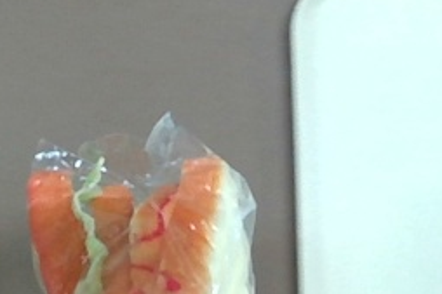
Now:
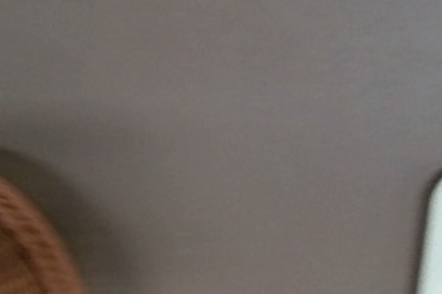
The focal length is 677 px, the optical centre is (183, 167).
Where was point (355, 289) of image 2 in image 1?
hidden
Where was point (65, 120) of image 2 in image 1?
out of view
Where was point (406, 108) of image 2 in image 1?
out of view
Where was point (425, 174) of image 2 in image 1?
[276, 3]
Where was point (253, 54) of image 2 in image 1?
out of view
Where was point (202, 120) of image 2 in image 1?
out of view
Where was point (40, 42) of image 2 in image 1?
out of view
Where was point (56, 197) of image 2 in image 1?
out of view
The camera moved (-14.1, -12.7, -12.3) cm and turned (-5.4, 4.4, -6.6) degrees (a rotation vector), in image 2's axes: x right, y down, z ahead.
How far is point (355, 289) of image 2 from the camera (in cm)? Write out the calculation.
In image 1: hidden, so can't triangulate
Estimated depth ≈ 50.5 cm
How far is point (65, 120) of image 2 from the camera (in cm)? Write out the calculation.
In image 1: out of view, so can't triangulate
Estimated depth ≈ 49.8 cm
